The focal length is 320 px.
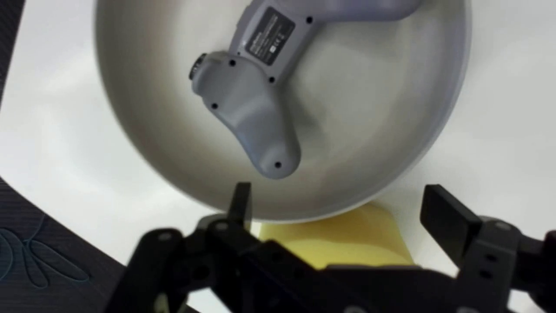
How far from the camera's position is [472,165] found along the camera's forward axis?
0.261 meters

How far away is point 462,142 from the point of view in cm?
25.4

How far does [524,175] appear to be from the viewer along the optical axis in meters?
0.261

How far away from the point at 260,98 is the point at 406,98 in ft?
0.343

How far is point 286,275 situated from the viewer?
8.3cm

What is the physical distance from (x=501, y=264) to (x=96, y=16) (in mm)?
226

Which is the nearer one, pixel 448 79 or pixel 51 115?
pixel 448 79

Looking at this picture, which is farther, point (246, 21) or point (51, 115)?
point (51, 115)

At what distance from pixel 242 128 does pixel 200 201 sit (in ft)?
0.217

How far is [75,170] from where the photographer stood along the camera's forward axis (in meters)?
0.291

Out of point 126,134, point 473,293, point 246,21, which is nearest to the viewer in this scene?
point 473,293

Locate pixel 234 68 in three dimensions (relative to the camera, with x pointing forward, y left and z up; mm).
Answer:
(202, 28, 56)

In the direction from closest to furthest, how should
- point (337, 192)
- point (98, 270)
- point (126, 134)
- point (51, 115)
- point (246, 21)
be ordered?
point (246, 21) < point (126, 134) < point (337, 192) < point (51, 115) < point (98, 270)

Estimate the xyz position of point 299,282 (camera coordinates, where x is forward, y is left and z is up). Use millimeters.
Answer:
(81, -5, -32)

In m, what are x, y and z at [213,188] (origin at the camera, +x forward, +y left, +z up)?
(0.246, 0.051, -0.024)

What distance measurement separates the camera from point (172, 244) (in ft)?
0.336

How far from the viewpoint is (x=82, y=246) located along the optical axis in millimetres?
1362

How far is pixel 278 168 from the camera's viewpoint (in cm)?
21.4

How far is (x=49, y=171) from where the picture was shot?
0.293 metres

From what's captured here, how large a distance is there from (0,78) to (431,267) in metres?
1.324

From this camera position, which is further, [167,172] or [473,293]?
[167,172]

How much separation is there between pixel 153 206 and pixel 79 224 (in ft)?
0.273

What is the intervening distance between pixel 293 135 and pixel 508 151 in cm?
17.7
